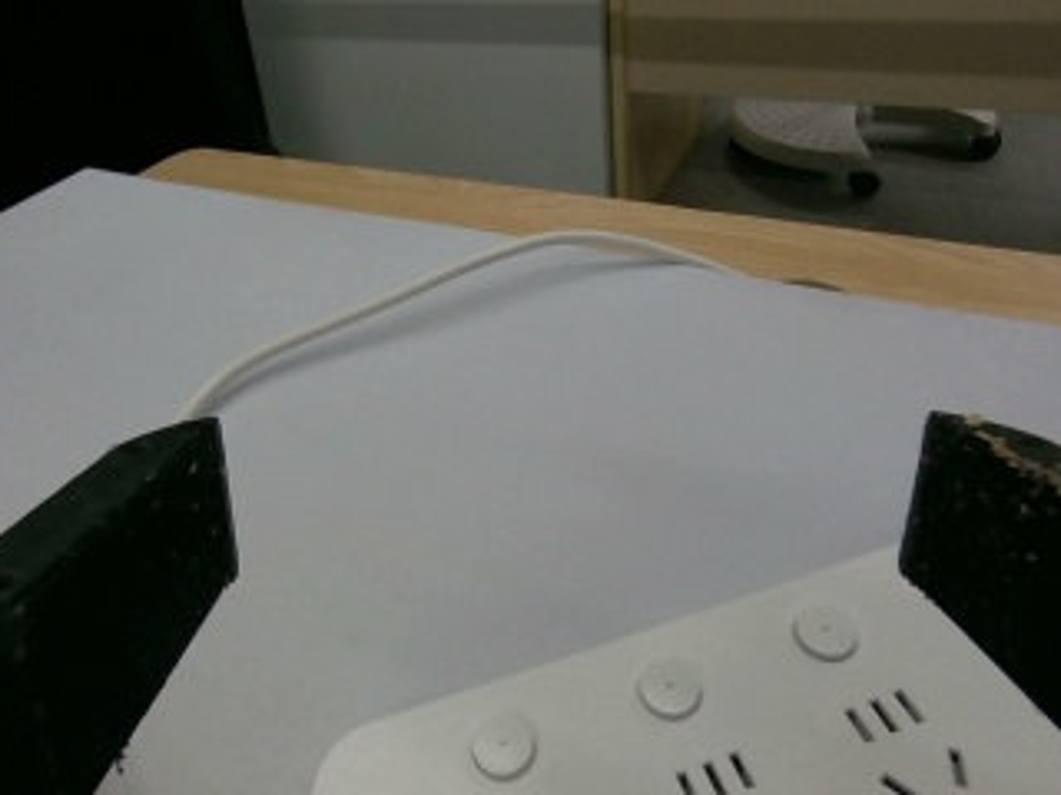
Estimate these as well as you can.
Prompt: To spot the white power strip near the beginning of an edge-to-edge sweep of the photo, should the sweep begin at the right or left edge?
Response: right

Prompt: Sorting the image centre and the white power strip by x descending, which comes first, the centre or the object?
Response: the object

